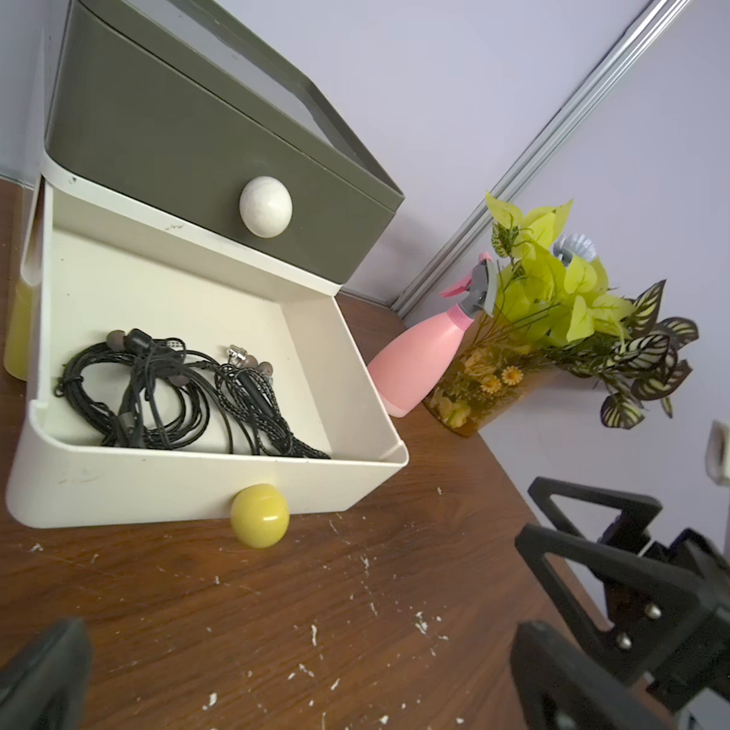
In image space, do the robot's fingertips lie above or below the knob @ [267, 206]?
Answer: Below.
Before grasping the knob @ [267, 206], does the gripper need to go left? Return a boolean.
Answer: True
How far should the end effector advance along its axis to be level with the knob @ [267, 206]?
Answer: 17.7 centimeters.
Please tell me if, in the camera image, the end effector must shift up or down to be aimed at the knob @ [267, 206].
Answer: Up.
